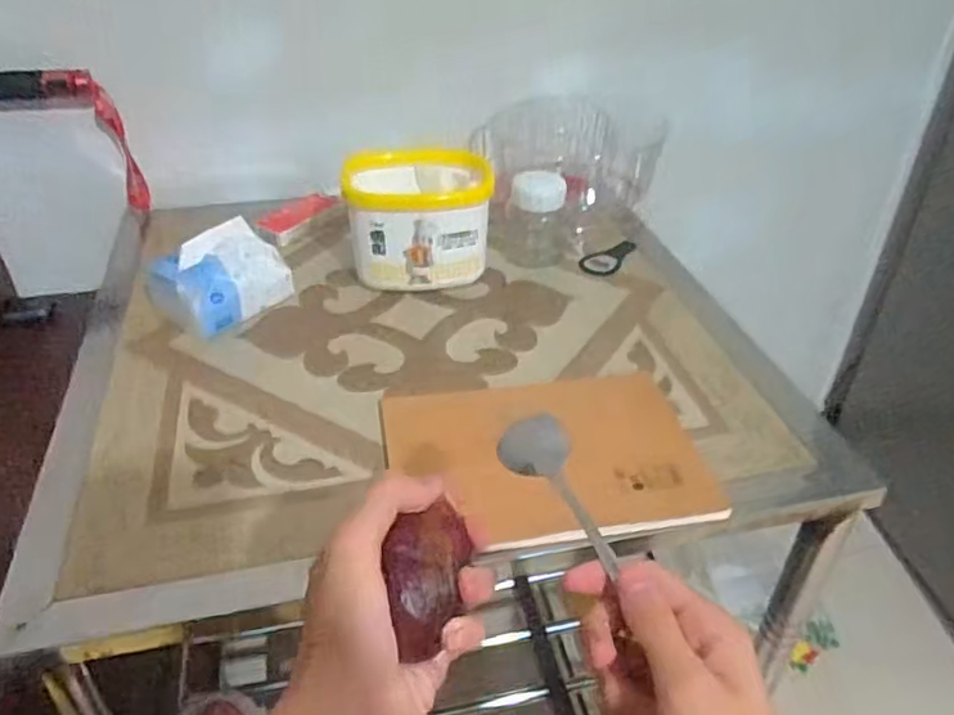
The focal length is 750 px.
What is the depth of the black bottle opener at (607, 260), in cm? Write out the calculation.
Edge pixels: (578, 267), (636, 245)
Real span ≈ 7.5 cm
Apparent span = √((636 - 578)² + (267 - 245)²) = 62 px
Distance = focal length · real span / apparent span = 750 · 7.5 / 62 = 90.7 cm
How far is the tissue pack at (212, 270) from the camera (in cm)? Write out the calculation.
Edge pixels: (164, 313), (276, 248)
Real span ≈ 13.3 cm
Apparent span = √((276 - 164)² + (313 - 248)²) = 129 px
Distance = focal length · real span / apparent span = 750 · 13.3 / 129 = 77.3 cm
